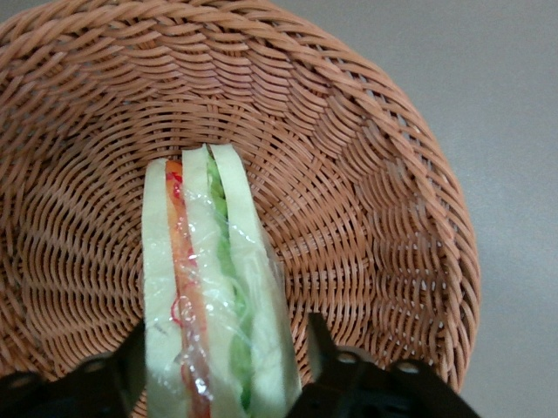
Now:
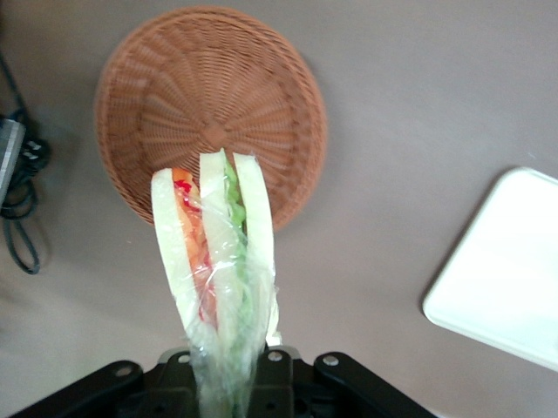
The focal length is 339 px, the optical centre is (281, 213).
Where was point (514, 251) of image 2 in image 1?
out of view
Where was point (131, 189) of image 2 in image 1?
out of view
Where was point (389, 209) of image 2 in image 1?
out of view
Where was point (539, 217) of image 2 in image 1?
out of view
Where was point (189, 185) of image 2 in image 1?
moved
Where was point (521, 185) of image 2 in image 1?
out of view
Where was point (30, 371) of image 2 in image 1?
out of view
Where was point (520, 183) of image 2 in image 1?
out of view
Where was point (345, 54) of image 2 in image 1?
[490, 134]
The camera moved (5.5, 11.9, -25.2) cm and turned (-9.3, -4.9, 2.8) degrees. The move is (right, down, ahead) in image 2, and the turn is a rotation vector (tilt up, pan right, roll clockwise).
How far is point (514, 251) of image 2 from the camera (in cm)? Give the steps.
Match in image 1: out of view, so can't triangulate
Depth ≈ 49.1 cm
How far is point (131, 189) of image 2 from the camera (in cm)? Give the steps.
Match in image 1: out of view, so can't triangulate
Depth ≈ 46.0 cm
